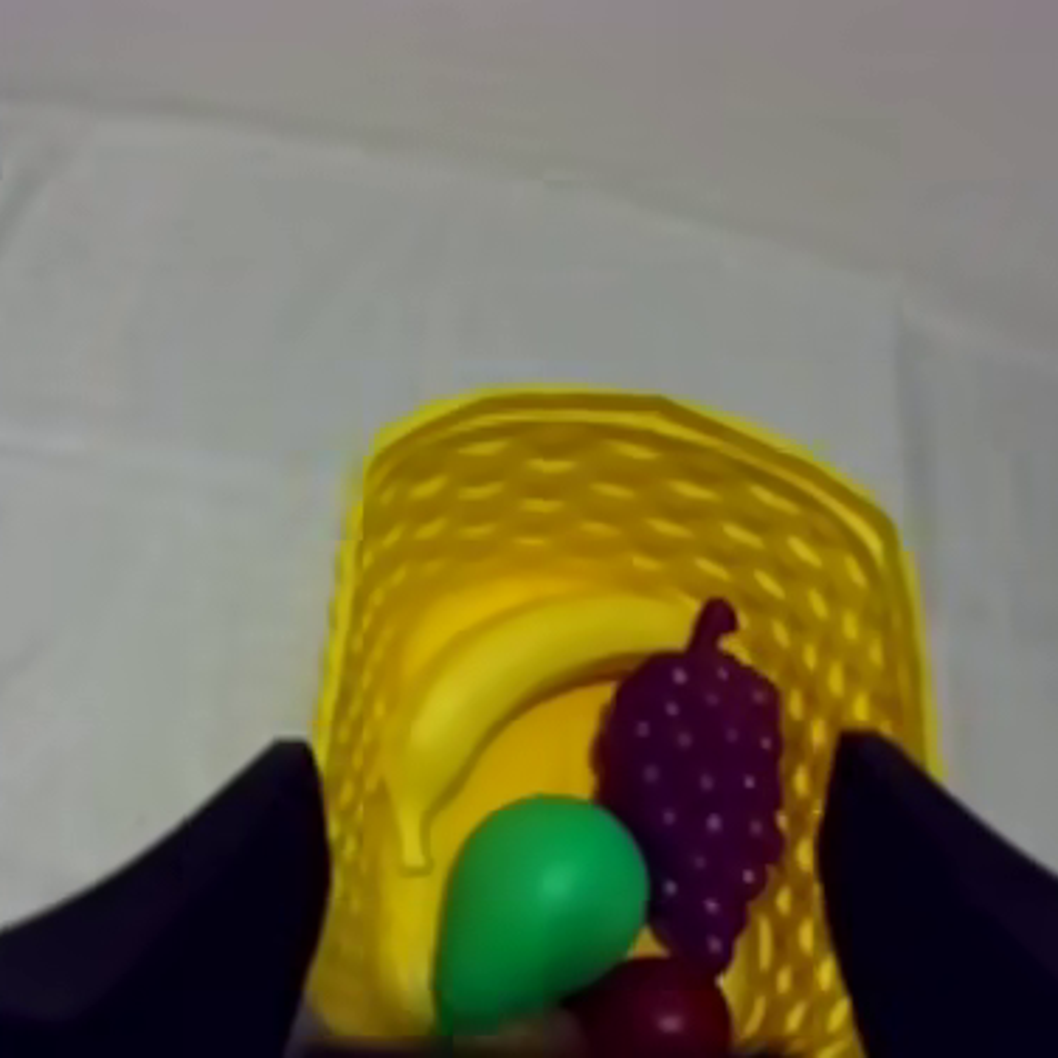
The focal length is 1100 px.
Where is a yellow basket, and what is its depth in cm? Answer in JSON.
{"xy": [485, 451], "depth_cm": 34.1}
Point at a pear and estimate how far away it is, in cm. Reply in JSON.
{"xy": [538, 899], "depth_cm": 28.5}
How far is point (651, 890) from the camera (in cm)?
32.7
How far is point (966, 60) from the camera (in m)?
0.46
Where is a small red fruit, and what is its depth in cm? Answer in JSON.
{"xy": [657, 1008], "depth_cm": 27.9}
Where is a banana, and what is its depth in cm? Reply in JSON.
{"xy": [499, 676], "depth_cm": 35.8}
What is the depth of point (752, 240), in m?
0.55
